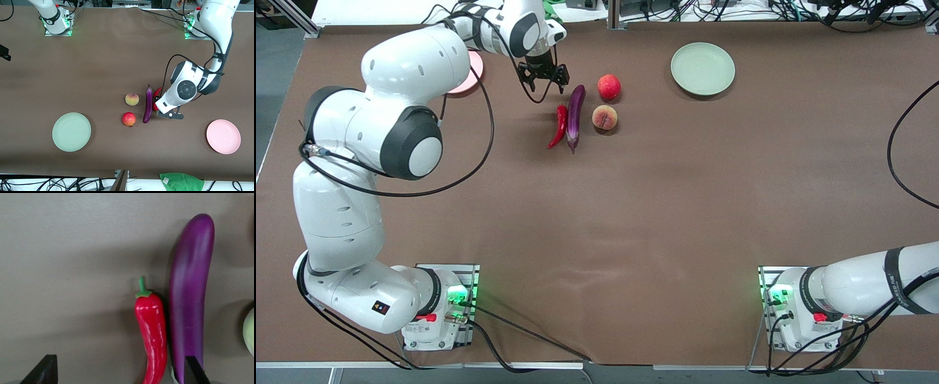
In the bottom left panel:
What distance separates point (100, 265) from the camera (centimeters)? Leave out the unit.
24.7
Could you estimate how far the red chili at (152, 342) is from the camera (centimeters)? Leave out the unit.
24.9
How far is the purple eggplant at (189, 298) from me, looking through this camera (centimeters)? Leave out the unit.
22.2
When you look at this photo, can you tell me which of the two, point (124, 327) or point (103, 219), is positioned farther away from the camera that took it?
point (124, 327)
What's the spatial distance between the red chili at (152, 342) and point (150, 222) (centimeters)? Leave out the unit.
13.6
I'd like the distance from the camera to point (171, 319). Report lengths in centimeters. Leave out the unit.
24.1
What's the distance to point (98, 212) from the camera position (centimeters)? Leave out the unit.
23.1
